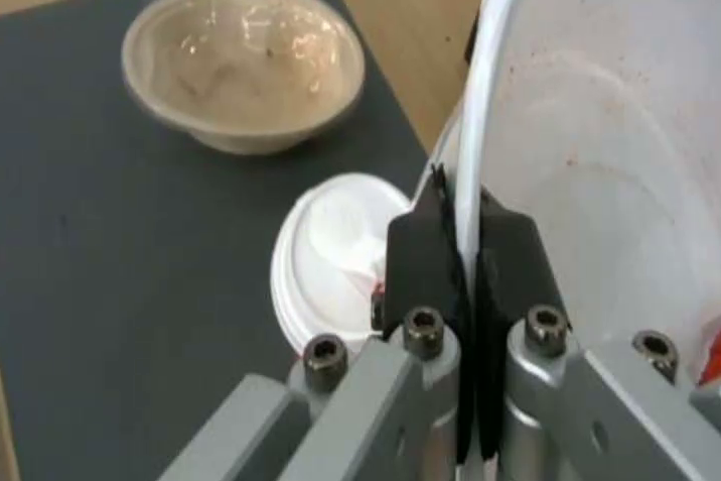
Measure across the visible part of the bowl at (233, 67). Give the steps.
Real size ≈ 21.5 cm
Endpoints: (123, 67), (364, 67)
Size in pixels = 364 − 123 = 241 px
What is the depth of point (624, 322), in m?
0.20
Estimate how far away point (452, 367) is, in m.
0.09
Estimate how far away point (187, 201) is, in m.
0.46
